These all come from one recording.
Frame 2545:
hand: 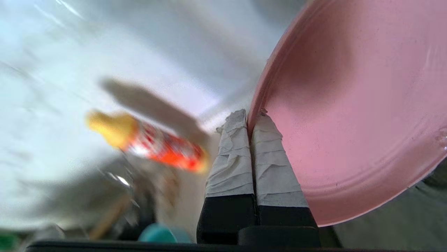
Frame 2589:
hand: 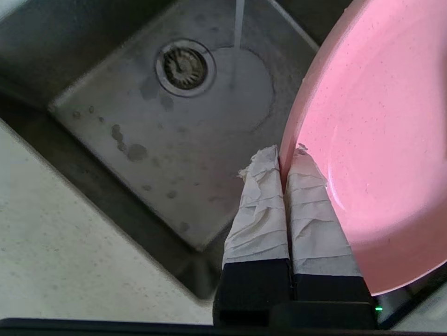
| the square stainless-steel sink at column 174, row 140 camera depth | 0.578 m |
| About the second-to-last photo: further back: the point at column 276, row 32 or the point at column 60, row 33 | the point at column 276, row 32 |
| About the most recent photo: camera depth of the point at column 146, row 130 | 0.573 m |
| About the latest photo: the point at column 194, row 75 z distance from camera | 0.593 m |
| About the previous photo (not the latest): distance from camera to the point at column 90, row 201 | 0.636 m |
